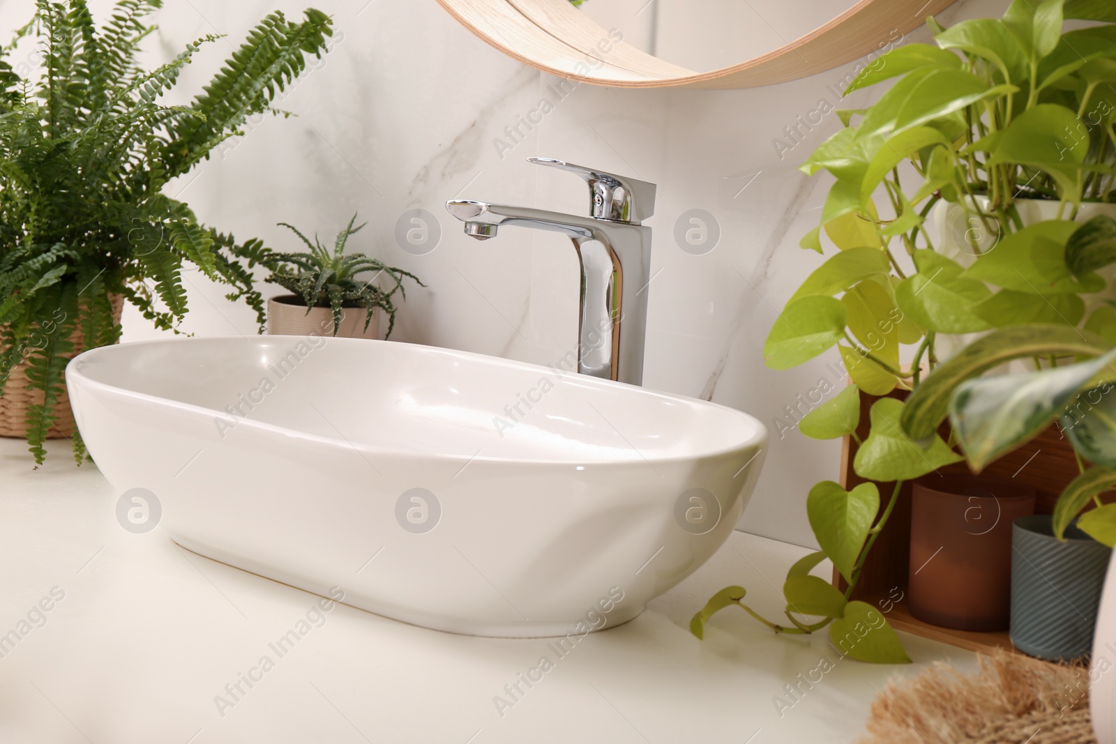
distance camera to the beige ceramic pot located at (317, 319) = 141 centimetres
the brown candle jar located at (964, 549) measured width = 7 centimetres
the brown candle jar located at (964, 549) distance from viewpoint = 100 centimetres
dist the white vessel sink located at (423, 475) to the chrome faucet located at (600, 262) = 36 centimetres
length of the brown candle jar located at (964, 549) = 11 centimetres
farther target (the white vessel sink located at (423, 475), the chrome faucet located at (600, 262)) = the chrome faucet
